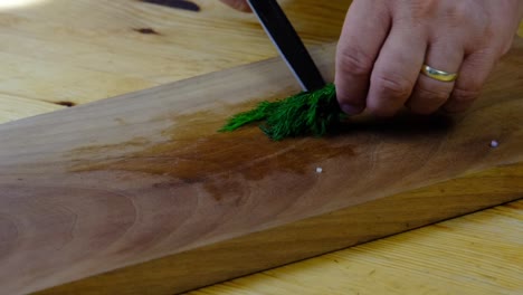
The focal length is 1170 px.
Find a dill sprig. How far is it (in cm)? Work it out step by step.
Position in the image: (293, 115)
Edge pixels: (220, 129), (340, 108)
Size in pixels = √((340 - 220)² + (129 - 108)²) = 122 px
Actual size ≈ 7.6 cm
Depth = focal length · actual size / size in pixels = 1170 · 7.6 / 122 = 72.9 cm
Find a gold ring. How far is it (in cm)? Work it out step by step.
Position in the image: (438, 74)
Edge pixels: (421, 69), (455, 78)
Size in pixels = √((455 - 421)² + (78 - 69)²) = 35 px
Actual size ≈ 2.1 cm
Depth = focal length · actual size / size in pixels = 1170 · 2.1 / 35 = 70.2 cm
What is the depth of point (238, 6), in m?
0.89
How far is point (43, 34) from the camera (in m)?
0.87
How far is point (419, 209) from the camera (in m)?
0.69
